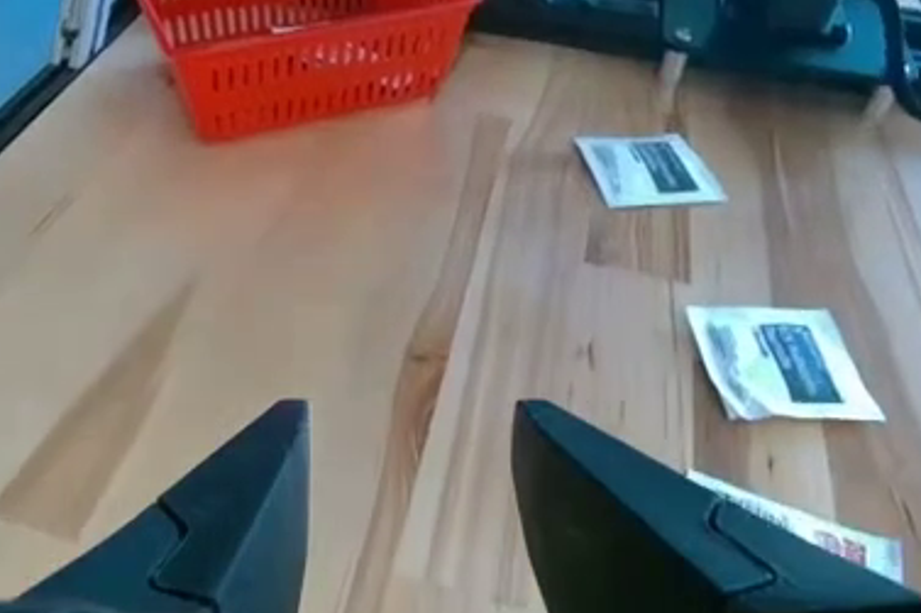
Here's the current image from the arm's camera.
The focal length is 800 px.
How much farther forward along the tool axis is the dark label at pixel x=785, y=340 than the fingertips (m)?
Approx. 0.182 m.

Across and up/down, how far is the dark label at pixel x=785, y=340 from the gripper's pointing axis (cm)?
15.6 cm to the right, 6.7 cm down.

